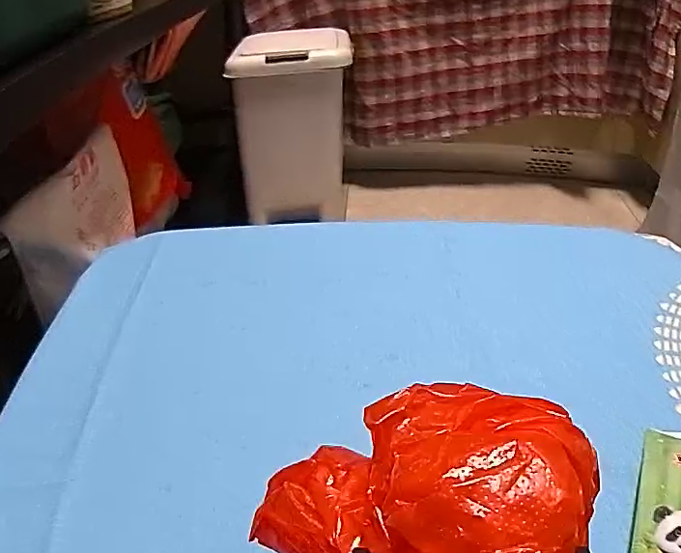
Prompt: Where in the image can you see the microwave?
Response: I can't answer that: there isn't a microwave in the photo.

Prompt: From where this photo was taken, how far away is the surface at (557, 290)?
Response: Estimated at 37.8 cm.

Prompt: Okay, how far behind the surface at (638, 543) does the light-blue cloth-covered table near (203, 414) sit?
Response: 9.2 cm, approximately.

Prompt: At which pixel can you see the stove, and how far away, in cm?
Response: I don't see the stove anywhere in the frame.

